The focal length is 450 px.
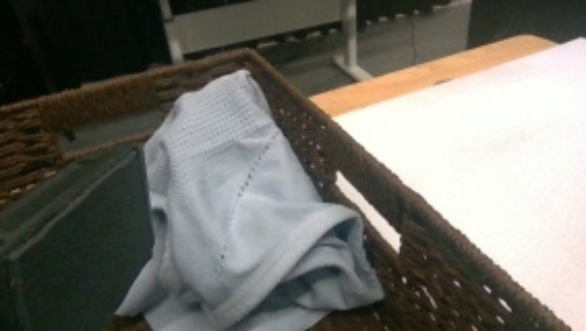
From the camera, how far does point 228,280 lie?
0.795 feet

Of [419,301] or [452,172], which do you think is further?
[452,172]

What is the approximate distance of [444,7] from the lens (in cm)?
265.6

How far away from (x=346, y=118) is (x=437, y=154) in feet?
0.384

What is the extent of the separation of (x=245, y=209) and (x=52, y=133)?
0.185 m

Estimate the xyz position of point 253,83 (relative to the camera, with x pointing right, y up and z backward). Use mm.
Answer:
(-27, 58, -321)

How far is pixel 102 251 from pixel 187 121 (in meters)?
0.216

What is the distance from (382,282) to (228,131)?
0.133 meters

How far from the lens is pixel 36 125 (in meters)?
0.347

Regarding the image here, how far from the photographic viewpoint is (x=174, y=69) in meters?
0.370

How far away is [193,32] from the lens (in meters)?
1.728

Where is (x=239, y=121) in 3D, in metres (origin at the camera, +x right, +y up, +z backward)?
(-0.033, 0.028, -0.287)

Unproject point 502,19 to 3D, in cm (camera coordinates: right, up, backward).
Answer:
(69.5, 48.5, -141.9)

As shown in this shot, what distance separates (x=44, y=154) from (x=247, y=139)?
17.9 cm

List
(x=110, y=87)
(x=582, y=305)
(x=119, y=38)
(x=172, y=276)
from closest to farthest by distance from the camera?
(x=172, y=276) → (x=582, y=305) → (x=110, y=87) → (x=119, y=38)

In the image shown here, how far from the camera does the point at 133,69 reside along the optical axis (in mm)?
2135

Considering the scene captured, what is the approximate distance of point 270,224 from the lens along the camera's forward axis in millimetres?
254

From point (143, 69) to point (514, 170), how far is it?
2021mm

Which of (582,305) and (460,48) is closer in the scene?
(582,305)

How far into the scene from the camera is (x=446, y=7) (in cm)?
266.8

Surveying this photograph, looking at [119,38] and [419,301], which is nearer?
[419,301]

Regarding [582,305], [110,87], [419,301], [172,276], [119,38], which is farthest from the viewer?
[119,38]

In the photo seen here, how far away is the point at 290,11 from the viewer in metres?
1.816
